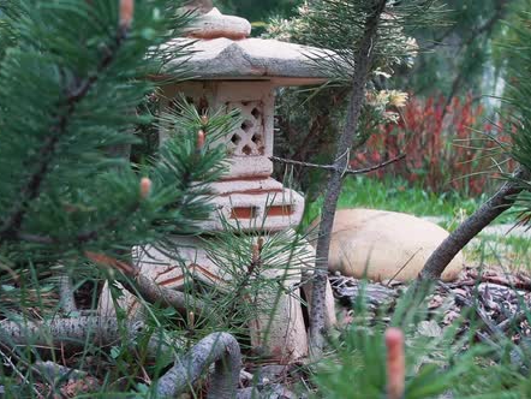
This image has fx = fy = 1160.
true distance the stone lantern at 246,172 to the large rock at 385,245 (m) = 0.80
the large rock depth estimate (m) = 3.42
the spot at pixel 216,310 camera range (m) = 2.30
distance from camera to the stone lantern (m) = 2.79
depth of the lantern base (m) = 2.51
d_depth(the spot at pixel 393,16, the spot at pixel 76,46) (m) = 0.85
